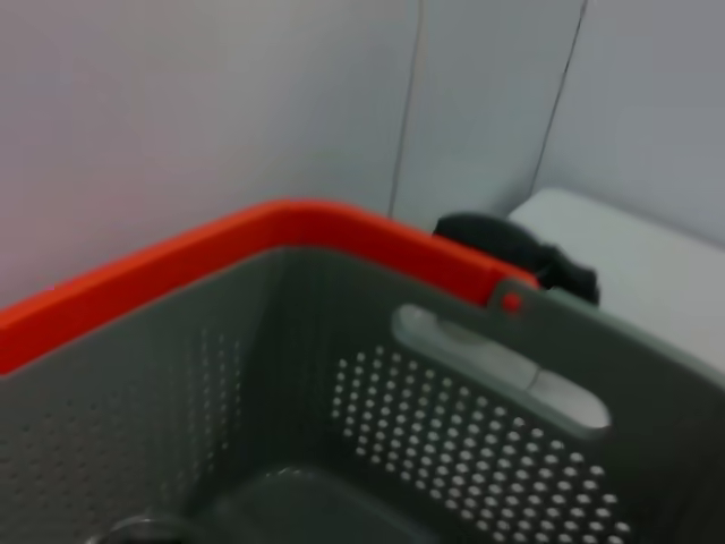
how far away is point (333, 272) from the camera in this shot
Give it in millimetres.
I'd estimate 362 millimetres.

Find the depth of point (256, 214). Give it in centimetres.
It's about 33.6 centimetres away.

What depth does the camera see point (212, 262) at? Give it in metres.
0.325 metres from the camera.

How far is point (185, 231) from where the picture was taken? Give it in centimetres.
Roughly 34.1 centimetres.

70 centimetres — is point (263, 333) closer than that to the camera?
Yes

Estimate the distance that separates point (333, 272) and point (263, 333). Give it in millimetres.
approx 54 millimetres

